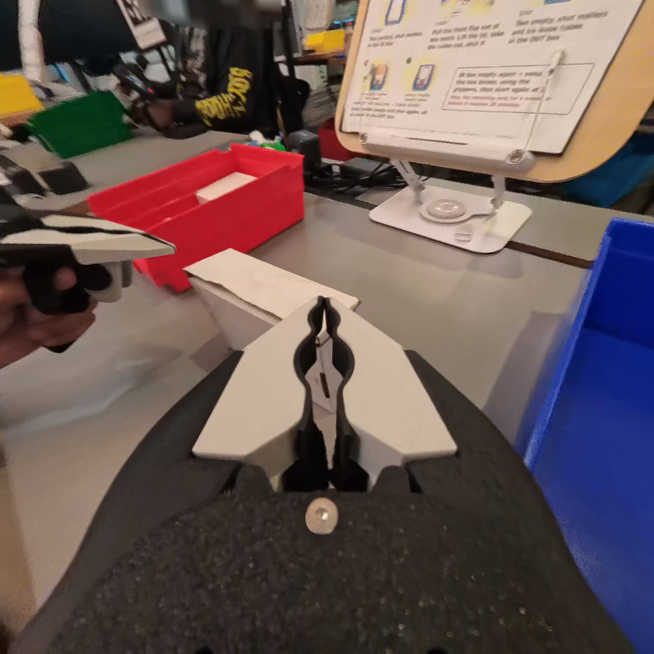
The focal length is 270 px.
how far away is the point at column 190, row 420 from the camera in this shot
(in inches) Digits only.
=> 2.8
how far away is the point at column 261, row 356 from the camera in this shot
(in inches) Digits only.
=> 3.7
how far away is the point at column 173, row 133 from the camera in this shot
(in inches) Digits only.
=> 39.1
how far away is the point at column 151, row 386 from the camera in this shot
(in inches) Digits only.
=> 11.8
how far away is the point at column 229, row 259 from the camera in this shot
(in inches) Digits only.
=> 9.9
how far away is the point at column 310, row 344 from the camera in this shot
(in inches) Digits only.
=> 4.1
